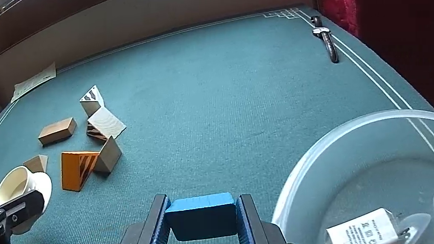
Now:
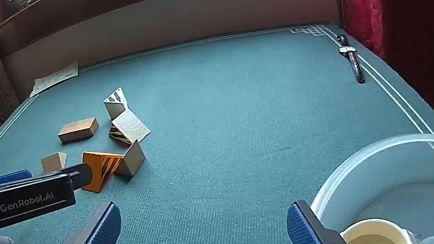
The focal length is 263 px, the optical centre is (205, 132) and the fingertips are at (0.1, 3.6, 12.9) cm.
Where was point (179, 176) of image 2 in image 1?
[155, 168]
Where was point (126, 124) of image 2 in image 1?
[102, 121]
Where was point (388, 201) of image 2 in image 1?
[366, 179]
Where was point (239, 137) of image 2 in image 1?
[212, 125]
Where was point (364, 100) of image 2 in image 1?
[339, 79]
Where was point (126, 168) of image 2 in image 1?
[104, 165]
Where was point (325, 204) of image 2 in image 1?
[296, 188]
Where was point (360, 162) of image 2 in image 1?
[333, 142]
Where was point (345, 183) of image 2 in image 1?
[318, 165]
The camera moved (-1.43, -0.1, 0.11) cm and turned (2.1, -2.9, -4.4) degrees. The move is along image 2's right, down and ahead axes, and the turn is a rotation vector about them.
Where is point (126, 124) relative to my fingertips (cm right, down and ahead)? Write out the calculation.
In image 1: (102, 121)
Lens distortion: small
With the camera's turn undone = (102, 121) rotated by (-2.1, 2.9, 4.4) degrees = (118, 124)
Shift in x = 118 − 126 = -8 px, too small to triangulate
Depth by eye ≈ 31.4 cm
Right of the camera ≈ -9.7 cm
Down from the camera ≈ -1.0 cm
From the fingertips = (right, down, depth) − fingertips = (-9.7, -1.0, 31.4) − (0.1, 3.6, 12.9) = (-9.8, -4.6, 18.5) cm
Would the fingertips close on that exact spot? no
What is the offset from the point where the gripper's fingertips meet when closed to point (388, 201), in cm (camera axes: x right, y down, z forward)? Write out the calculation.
In image 1: (366, 179)
Lens distortion: too large to triangulate
Depth by eye ≈ 17.2 cm
Right of the camera ≈ 14.9 cm
Down from the camera ≈ 5.6 cm
From the fingertips = (right, down, depth) − fingertips = (14.9, 5.6, 17.2) − (0.1, 3.6, 12.9) = (14.8, 2.0, 4.3) cm
Would the fingertips close on that exact spot? no
